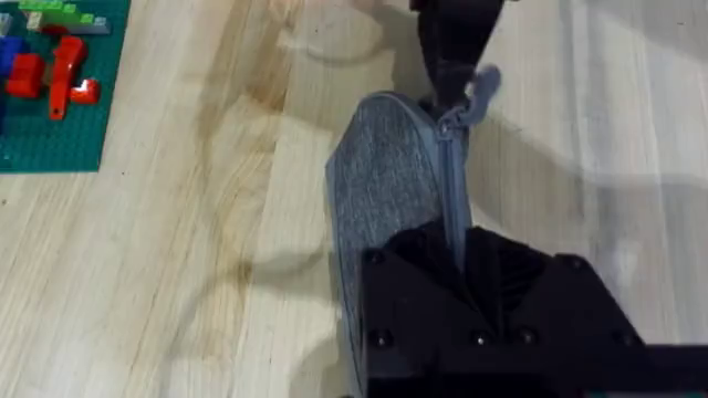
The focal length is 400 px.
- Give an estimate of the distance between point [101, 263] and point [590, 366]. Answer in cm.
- Roughly 29.6cm.
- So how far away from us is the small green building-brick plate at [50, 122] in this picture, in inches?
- Roughly 12.2in.
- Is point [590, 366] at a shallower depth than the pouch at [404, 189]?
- Yes.
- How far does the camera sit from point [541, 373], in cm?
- Roughly 8.7cm from the viewpoint.
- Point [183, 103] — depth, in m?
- Point [183, 103] sits about 0.318m away.
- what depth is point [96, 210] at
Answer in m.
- Around 0.292m.
